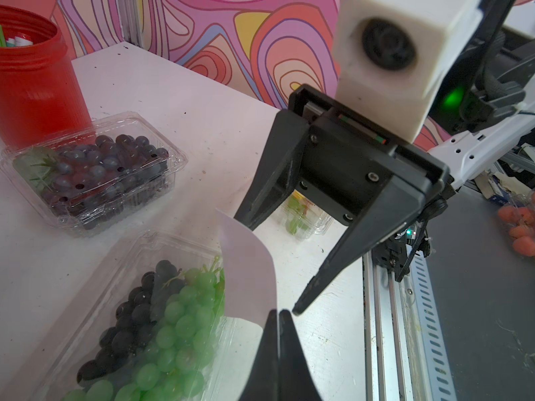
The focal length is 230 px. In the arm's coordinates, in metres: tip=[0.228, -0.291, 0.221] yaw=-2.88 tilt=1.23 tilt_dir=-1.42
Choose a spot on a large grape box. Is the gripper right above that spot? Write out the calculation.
Large grape box: pixel (88, 176)
Where the gripper would land: (223, 381)
Offset right in the image ≈ -0.194 m
Offset up in the image ≈ 0.173 m
Image right, in the arm's axes = (cos(yaw), sin(yaw)) = (cos(-2.88), sin(-2.88)) = (-0.966, -0.259)
Image up, in the arm's axes = (-sin(yaw), cos(yaw)) = (0.259, -0.966)
Move = offset right · image right + offset up · image up = -0.194 · (-0.966, -0.259) + 0.173 · (0.259, -0.966) = (0.232, -0.117) m
Goal = tip + move = (0.228, -0.291) + (0.232, -0.117) = (0.460, -0.408) m
Distance to move = √(0.232² + (-0.117)²) = 0.260 m
Lined up (within 0.02 m)? 0.260 ≥ 0.02, so no
